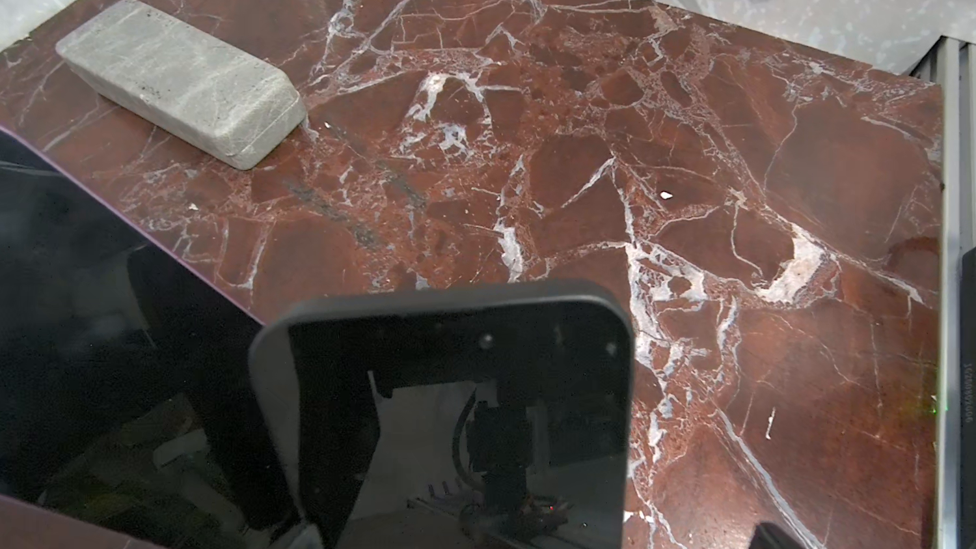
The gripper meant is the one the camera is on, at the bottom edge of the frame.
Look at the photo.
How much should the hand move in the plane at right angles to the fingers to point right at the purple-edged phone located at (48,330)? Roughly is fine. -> 13 centimeters to the left / 3 centimeters up.
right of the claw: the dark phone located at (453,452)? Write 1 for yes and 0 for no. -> 0
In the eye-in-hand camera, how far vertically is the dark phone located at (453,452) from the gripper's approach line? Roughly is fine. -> 2 centimeters up.
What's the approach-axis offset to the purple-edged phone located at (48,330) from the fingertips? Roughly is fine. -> 4 centimeters.
